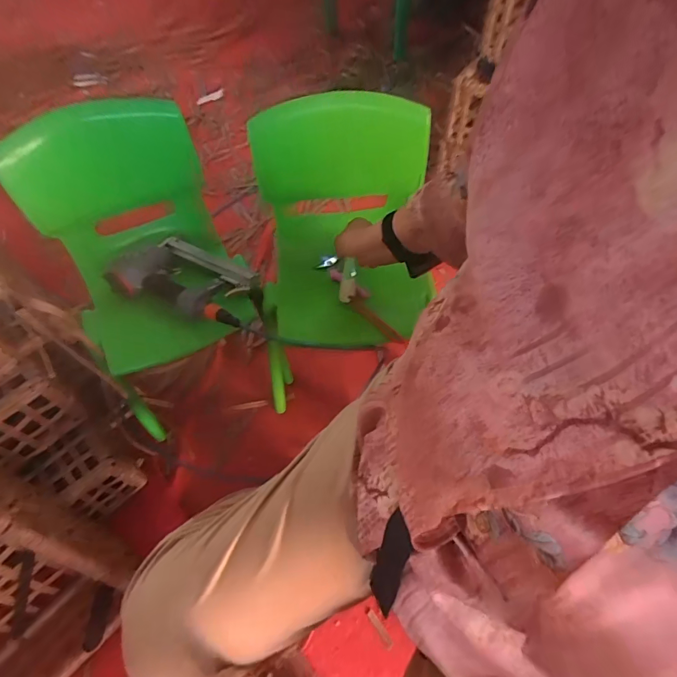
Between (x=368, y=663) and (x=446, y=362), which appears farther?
(x=368, y=663)

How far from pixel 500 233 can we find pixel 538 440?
100 millimetres

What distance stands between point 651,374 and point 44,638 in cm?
97.1

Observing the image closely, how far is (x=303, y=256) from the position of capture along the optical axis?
86.4 cm

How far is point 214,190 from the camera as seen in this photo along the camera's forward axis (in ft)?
5.161

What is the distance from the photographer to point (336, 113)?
0.733 m

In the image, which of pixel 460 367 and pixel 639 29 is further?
pixel 460 367

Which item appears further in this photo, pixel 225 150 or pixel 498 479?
pixel 225 150

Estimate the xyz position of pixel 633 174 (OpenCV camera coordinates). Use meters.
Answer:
(0.106, -0.059, 0.151)

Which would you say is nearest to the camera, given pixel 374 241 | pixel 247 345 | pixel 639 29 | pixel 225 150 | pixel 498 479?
pixel 639 29

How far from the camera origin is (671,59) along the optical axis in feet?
0.458

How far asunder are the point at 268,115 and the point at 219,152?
1256 millimetres

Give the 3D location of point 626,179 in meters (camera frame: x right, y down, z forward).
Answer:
(0.105, -0.058, 0.153)

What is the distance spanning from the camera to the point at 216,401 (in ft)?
3.153

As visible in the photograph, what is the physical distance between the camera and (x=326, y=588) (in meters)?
0.378

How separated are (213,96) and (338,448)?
257.1 centimetres

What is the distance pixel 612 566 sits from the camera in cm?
16.5

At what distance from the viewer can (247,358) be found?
1.069 meters

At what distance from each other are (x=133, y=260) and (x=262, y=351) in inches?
16.01

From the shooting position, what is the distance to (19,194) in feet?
2.716

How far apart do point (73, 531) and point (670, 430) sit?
2.682 feet

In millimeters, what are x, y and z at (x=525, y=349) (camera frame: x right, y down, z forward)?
(88, 5, 196)

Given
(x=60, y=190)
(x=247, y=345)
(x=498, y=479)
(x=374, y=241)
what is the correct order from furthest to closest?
1. (x=247, y=345)
2. (x=60, y=190)
3. (x=374, y=241)
4. (x=498, y=479)
